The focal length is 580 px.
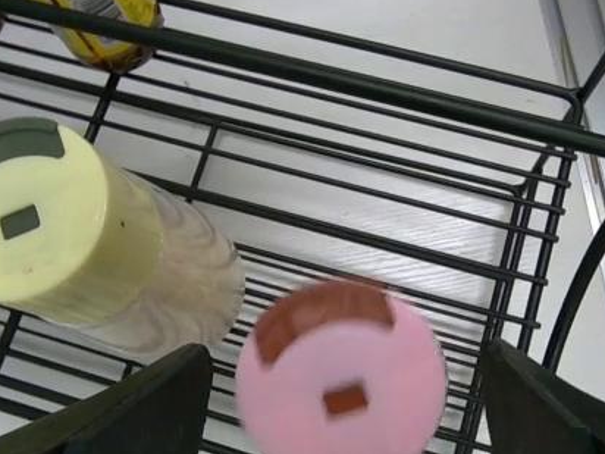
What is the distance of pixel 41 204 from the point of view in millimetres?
147

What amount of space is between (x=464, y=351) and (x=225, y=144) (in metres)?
0.22

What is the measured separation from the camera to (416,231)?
389 mm

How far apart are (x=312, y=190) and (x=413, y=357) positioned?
11.43 inches

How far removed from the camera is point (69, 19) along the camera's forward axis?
166 millimetres

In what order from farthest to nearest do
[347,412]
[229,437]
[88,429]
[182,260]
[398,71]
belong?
[398,71]
[229,437]
[182,260]
[347,412]
[88,429]

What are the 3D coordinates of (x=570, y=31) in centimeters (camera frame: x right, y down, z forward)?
(20.1, -14.7, 42.9)

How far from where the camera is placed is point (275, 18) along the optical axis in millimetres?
450

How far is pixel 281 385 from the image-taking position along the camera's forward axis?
0.12 m

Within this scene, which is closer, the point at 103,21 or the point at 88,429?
the point at 88,429

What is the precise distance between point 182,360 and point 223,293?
9.2 cm

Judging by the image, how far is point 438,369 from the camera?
123mm

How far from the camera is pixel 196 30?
45.5 centimetres

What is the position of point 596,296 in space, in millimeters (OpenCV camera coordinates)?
(196, 45, 365)

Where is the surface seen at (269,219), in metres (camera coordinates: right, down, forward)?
(-0.022, -0.004, 0.404)

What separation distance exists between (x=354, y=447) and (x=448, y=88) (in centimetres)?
34.0

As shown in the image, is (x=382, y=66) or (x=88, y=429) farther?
(x=382, y=66)

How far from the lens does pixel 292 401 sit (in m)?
0.12

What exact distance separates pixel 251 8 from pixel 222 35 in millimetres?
32

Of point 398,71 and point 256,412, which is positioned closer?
point 256,412

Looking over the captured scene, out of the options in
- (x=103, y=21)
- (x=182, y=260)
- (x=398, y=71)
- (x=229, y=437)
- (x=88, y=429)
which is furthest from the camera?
(x=398, y=71)

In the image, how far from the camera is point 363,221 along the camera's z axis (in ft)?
1.30

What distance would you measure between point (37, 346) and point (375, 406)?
34.3 centimetres
